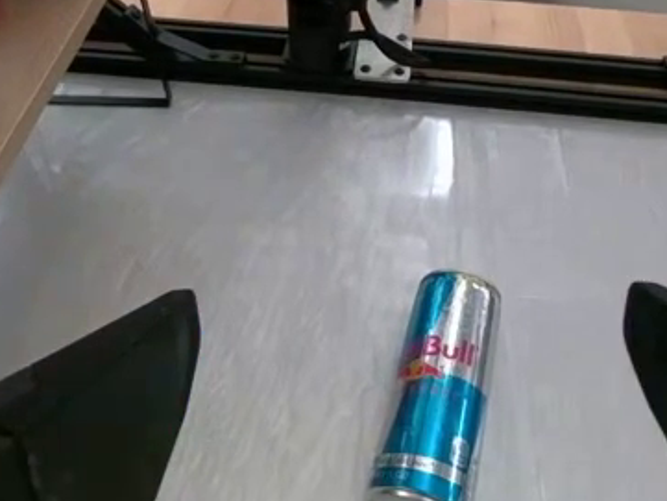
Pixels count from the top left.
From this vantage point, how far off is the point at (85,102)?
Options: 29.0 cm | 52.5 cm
52.5 cm

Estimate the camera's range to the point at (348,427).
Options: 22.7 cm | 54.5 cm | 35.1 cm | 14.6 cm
35.1 cm

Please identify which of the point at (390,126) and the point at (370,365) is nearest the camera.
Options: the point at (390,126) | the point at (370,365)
the point at (370,365)

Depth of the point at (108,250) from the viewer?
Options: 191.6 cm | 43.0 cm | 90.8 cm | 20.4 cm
43.0 cm

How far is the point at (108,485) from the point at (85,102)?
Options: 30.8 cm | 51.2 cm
51.2 cm

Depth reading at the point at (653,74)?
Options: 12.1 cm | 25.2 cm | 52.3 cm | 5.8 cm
52.3 cm

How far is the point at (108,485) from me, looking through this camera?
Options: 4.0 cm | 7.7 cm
7.7 cm

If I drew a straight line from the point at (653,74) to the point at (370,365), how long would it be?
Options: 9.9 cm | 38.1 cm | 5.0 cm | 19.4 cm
38.1 cm

